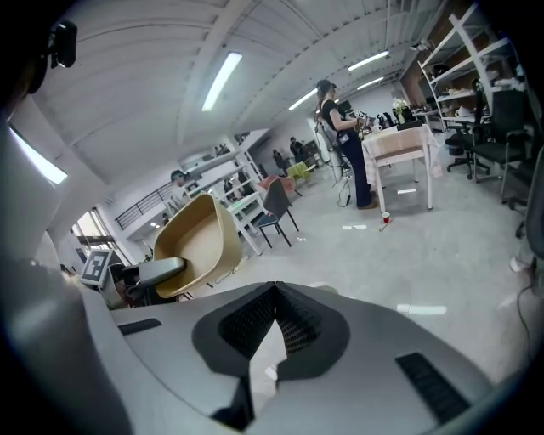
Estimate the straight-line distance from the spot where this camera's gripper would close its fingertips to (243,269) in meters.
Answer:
1.724

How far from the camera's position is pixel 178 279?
0.550 feet

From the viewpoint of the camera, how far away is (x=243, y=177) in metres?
3.688

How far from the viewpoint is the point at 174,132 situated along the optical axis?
6.704 ft

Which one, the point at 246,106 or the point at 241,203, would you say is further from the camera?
the point at 246,106

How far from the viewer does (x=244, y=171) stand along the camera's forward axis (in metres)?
3.568

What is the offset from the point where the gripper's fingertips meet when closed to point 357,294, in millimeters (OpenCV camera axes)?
(538, 428, 576)

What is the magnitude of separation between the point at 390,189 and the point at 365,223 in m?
0.732

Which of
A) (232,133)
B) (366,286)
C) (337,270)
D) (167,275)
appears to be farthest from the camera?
(232,133)

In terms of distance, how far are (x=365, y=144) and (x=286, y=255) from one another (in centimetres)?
135.7

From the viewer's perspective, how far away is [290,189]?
290.8 centimetres

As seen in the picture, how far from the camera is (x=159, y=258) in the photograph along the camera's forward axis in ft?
0.577

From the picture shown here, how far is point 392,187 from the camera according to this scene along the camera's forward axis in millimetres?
1344

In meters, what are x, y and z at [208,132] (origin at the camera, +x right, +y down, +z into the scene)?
(-1.778, -2.330, 2.820)

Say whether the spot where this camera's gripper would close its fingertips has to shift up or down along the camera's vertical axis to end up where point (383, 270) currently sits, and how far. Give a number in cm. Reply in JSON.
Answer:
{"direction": "down", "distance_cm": 29.2}

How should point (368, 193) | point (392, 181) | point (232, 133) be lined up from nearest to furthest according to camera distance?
1. point (368, 193)
2. point (392, 181)
3. point (232, 133)

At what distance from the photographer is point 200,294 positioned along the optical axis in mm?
1617

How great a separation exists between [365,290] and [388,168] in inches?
90.34

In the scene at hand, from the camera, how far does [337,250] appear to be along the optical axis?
109.8 centimetres

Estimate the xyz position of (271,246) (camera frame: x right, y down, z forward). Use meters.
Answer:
(-0.053, 0.375, 1.779)

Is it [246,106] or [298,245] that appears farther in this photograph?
[246,106]

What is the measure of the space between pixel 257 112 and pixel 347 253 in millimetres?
4206

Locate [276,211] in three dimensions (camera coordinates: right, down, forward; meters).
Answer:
(0.014, -0.096, 1.359)

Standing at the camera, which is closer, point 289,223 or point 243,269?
point 243,269

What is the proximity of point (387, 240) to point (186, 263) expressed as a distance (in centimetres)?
126.5

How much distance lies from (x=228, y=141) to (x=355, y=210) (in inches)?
143.57

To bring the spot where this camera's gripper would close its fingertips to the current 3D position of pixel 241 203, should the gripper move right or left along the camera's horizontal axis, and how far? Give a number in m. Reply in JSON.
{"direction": "left", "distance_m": 0.436}
